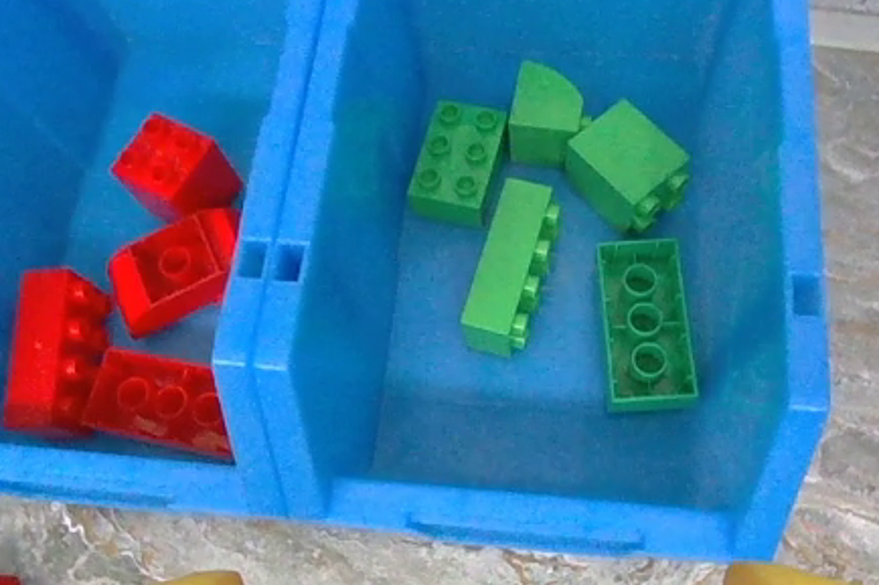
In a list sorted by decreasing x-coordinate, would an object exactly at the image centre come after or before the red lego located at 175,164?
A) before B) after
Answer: A) before
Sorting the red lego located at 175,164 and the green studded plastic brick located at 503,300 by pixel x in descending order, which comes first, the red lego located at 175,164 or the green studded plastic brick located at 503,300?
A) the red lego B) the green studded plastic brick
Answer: B) the green studded plastic brick
